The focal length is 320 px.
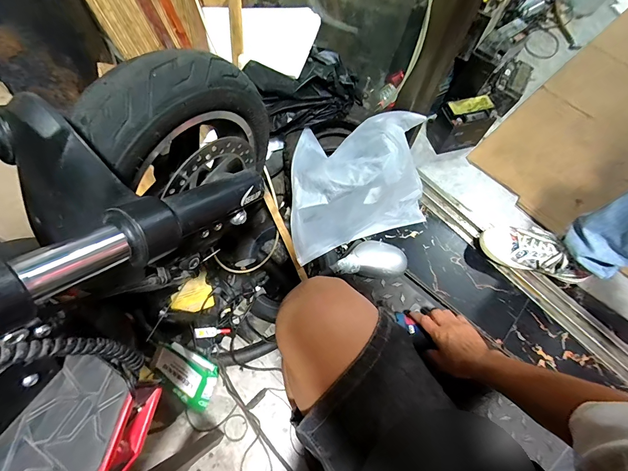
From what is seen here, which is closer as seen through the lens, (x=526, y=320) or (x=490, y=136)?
(x=526, y=320)

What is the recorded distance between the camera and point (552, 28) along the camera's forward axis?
124.8cm

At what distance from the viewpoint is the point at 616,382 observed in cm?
70.5

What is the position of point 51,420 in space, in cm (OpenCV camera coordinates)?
(-25.4, 17.9, 30.9)

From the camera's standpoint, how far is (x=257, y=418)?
71.5 cm

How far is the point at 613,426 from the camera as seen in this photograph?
296 mm

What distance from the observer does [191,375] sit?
70.0cm

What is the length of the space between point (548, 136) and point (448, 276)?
628 millimetres

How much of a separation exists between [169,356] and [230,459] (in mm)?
255

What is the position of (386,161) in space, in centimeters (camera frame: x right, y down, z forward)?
(16.0, -16.4, 70.5)

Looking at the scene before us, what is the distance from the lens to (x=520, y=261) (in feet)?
2.53

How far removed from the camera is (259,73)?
0.71 m

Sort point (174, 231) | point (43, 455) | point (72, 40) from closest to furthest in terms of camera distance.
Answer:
point (174, 231)
point (43, 455)
point (72, 40)

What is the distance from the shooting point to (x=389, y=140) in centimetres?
70.4

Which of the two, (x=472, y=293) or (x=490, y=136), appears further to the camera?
(x=490, y=136)

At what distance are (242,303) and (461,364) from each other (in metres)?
0.51

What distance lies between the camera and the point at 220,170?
322 mm

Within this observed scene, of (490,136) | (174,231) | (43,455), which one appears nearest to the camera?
(174,231)

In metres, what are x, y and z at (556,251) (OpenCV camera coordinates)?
(0.553, 0.035, 0.732)

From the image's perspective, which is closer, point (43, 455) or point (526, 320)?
point (43, 455)

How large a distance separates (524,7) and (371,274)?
120.7cm

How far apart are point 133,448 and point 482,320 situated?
72.0cm

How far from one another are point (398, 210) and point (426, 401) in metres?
0.54
